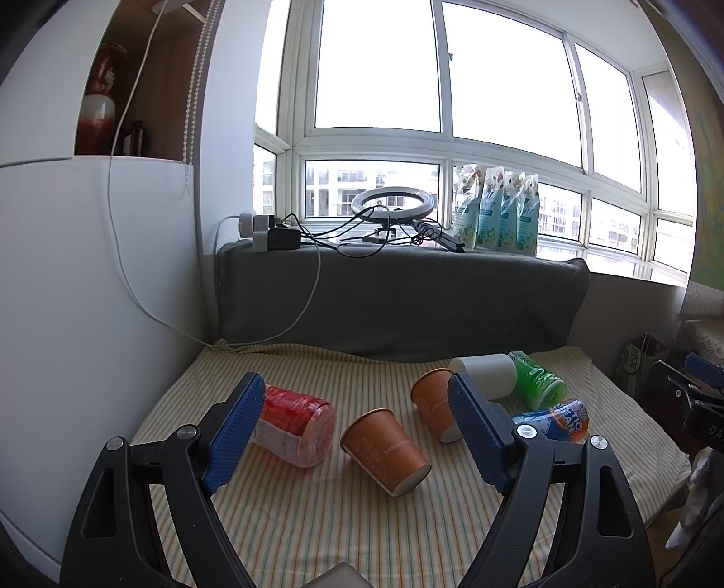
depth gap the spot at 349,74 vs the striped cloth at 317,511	31.0 inches.
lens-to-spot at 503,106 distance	40.5 inches.
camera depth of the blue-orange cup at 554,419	9.8 inches.
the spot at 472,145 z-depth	43.1 inches.
